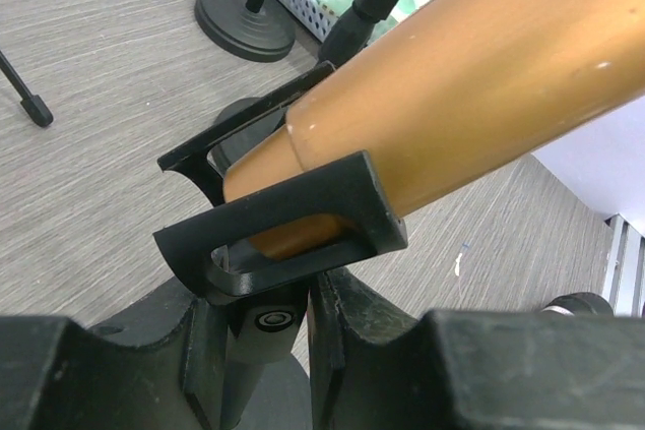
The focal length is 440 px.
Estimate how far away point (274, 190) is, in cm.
7.4
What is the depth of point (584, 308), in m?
0.39
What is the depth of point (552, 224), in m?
0.52
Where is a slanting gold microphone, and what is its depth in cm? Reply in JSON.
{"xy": [562, 29], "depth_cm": 5.9}
